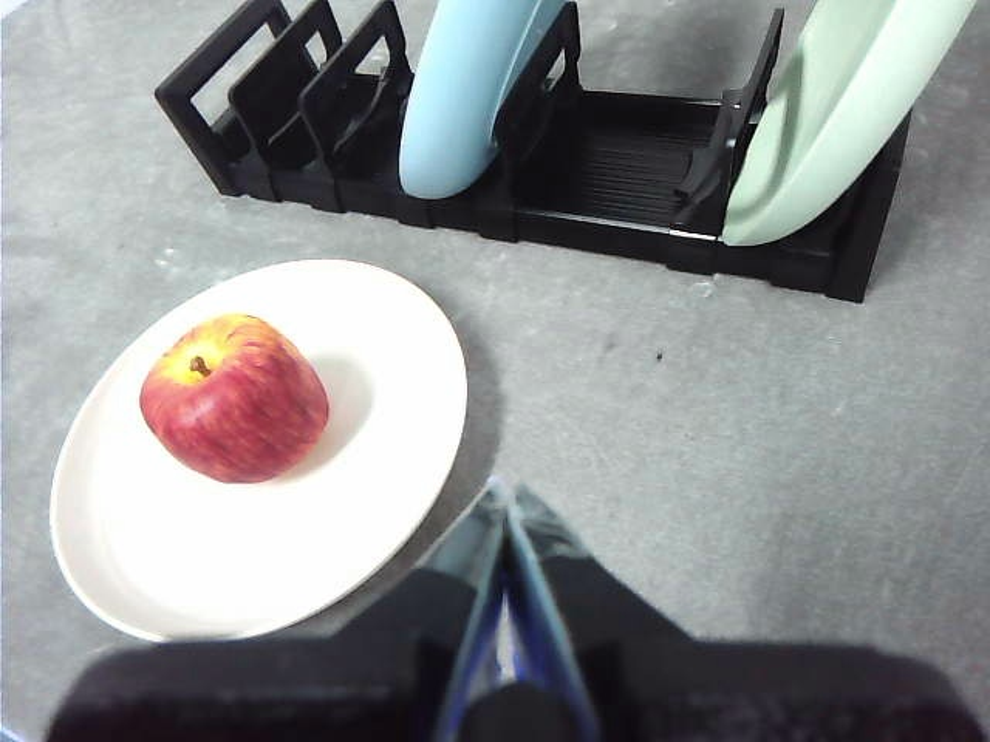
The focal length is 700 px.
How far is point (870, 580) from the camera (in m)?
0.257
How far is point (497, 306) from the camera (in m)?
0.369
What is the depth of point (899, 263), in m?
0.333
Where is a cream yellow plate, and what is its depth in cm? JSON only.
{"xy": [387, 354], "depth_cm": 35.2}
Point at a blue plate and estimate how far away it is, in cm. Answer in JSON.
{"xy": [466, 93], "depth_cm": 28.3}
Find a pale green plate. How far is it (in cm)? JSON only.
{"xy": [845, 110], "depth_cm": 21.6}
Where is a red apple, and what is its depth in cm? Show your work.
Position in the image: (234, 396)
Edge pixels: (175, 342), (296, 463)
Size in pixels = sqrt((296 - 175)^2 + (463 - 342)^2) = 171 px
Actual size: about 7.4 cm
Depth = focal length * actual size / size in pixels = 700 * 7.4 / 171 = 30.3 cm
